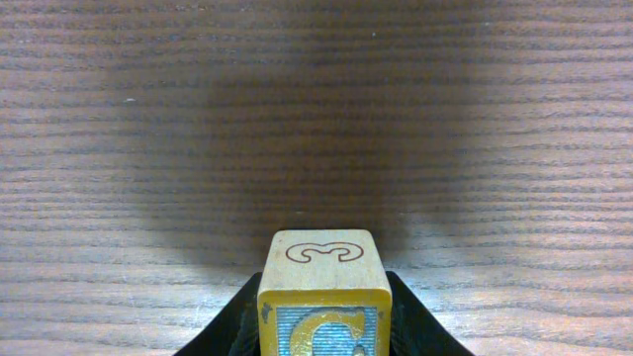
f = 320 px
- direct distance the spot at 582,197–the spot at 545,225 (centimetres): 1.4
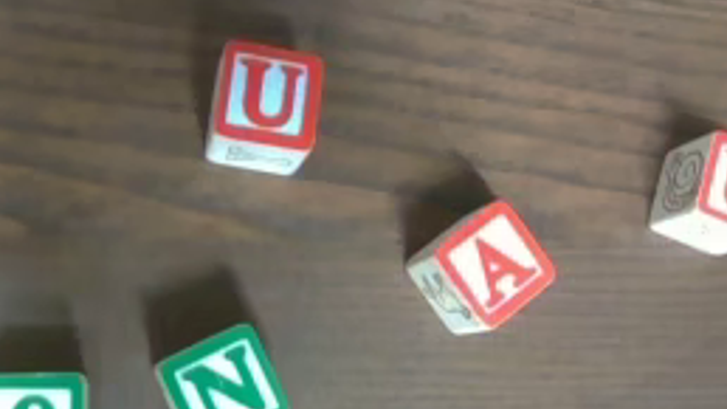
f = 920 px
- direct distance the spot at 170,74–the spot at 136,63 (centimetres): 1.1
